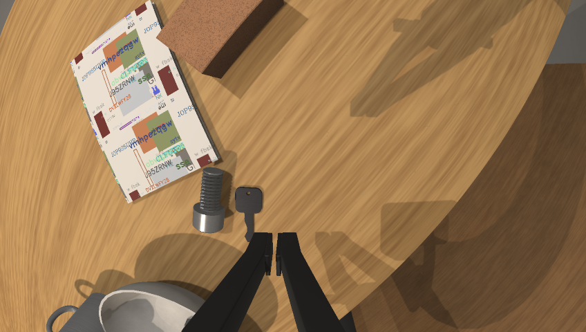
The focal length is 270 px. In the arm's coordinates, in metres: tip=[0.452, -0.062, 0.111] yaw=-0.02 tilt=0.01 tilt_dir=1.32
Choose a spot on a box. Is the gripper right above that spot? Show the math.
Box: pixel (215, 31)
Spot straight below the gripper: (282, 183)
Offset right in the picture ≈ -0.045 m
Offset up in the picture ≈ 0.129 m
Picture right, in the arm's axes = (cos(yaw), sin(yaw)) = (cos(-0.02), sin(-0.02)) = (1.000, -0.020)
Picture up, in the arm's axes = (-sin(yaw), cos(yaw)) = (0.020, 1.000)
Move = offset right * picture right + offset up * picture up = -0.045 * (1.000, -0.020) + 0.129 * (0.020, 1.000) = (-0.042, 0.130) m
Goal = tip + move = (0.452, -0.062) + (-0.042, 0.130) = (0.410, 0.068) m
Length of the move = sqrt((-0.042)^2 + 0.130^2) = 0.137 m
Lined up (within 0.02 m)? 0.137 >= 0.02, so no
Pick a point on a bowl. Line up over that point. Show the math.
Bowl: pixel (148, 308)
Spot straight below the gripper: (282, 183)
Offset right in the picture ≈ -0.185 m
Offset up in the picture ≈ -0.178 m
Picture right, in the arm's axes = (cos(yaw), sin(yaw)) = (cos(-0.02), sin(-0.02)) = (1.000, -0.020)
Picture up, in the arm's axes = (-sin(yaw), cos(yaw)) = (0.020, 1.000)
Move = offset right * picture right + offset up * picture up = -0.185 * (1.000, -0.020) + (-0.178) * (0.020, 1.000) = (-0.189, -0.174) m
Goal = tip + move = (0.452, -0.062) + (-0.189, -0.174) = (0.263, -0.236) m
Length of the move = sqrt((-0.189)^2 + (-0.174)^2) = 0.257 m
Lined up to begin with (within 0.02 m)? 0.257 >= 0.02, so no
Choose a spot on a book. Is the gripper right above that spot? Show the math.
Book: pixel (142, 106)
Spot straight below the gripper: (282, 183)
Offset right in the picture ≈ -0.135 m
Offset up in the picture ≈ 0.079 m
Picture right, in the arm's axes = (cos(yaw), sin(yaw)) = (cos(-0.02), sin(-0.02)) = (1.000, -0.020)
Picture up, in the arm's axes = (-sin(yaw), cos(yaw)) = (0.020, 1.000)
Move = offset right * picture right + offset up * picture up = -0.135 * (1.000, -0.020) + 0.079 * (0.020, 1.000) = (-0.133, 0.082) m
Goal = tip + move = (0.452, -0.062) + (-0.133, 0.082) = (0.319, 0.020) m
Length of the move = sqrt((-0.133)^2 + 0.082^2) = 0.156 m
Lined up (within 0.02 m)? 0.156 >= 0.02, so no
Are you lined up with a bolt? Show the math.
Bolt: pixel (209, 203)
Spot straight below the gripper: (282, 183)
Offset right in the picture ≈ -0.066 m
Offset up in the picture ≈ -0.011 m
Picture right, in the arm's axes = (cos(yaw), sin(yaw)) = (cos(-0.02), sin(-0.02)) = (1.000, -0.020)
Picture up, in the arm's axes = (-sin(yaw), cos(yaw)) = (0.020, 1.000)
Move = offset right * picture right + offset up * picture up = -0.066 * (1.000, -0.020) + (-0.011) * (0.020, 1.000) = (-0.066, -0.010) m
Goal = tip + move = (0.452, -0.062) + (-0.066, -0.010) = (0.386, -0.072) m
Length of the move = sqrt((-0.066)^2 + (-0.010)^2) = 0.067 m
Lined up (within 0.02 m)? 0.067 >= 0.02, so no
